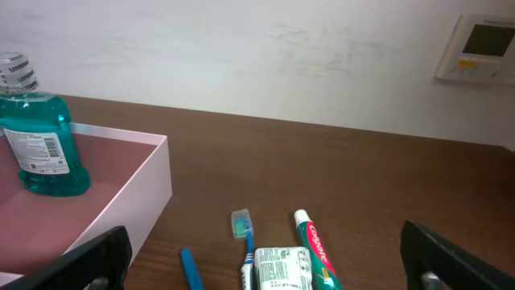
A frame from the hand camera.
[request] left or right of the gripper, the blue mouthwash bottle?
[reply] left
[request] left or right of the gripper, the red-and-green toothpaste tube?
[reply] right
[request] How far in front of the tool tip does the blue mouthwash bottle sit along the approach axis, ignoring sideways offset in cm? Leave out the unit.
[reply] 19.1
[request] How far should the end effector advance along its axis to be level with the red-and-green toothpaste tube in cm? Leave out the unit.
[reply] 12.2
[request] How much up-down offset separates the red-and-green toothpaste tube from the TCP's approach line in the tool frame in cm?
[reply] down 14.9
